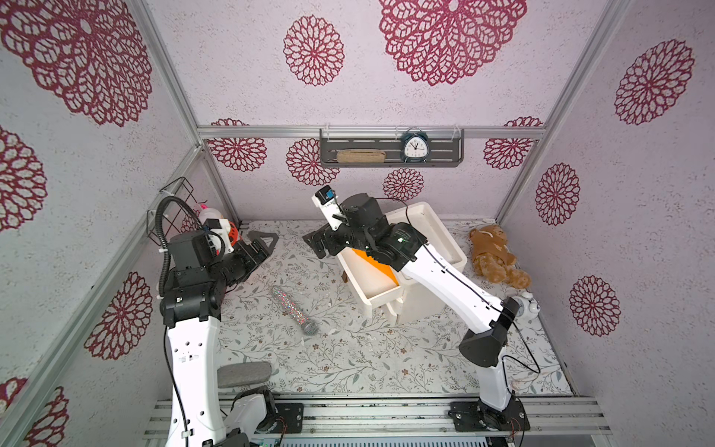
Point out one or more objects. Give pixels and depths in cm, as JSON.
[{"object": "glitter silver microphone", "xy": [310, 328], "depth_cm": 87.5}, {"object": "brown teddy bear", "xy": [492, 261], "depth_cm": 97.6}, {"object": "green alarm clock", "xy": [415, 144], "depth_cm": 91.6}, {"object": "grey oval sponge", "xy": [242, 373], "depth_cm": 79.1}]
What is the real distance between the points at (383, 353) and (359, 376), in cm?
10.3
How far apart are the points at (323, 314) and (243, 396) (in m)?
0.363
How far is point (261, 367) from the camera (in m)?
0.813
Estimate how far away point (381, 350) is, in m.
0.877
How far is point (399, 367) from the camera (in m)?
0.846
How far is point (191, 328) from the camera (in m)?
0.427
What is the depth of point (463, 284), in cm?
49.0
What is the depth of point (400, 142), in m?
0.959
